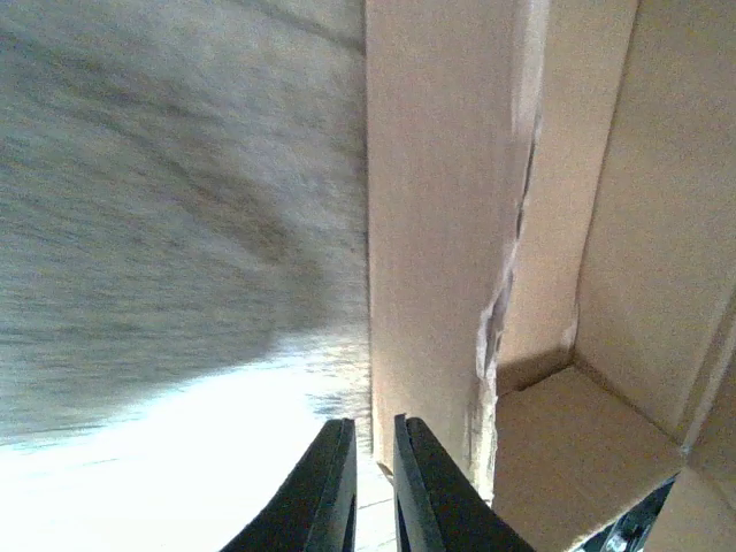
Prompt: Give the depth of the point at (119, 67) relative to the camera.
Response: 7.2 centimeters

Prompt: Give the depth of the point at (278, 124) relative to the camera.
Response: 8.9 centimeters

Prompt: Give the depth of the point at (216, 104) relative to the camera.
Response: 8.2 centimeters

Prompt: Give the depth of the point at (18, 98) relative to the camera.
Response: 6.8 centimeters

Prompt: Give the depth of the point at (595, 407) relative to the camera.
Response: 15.3 centimeters

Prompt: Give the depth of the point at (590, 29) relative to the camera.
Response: 11.7 centimeters

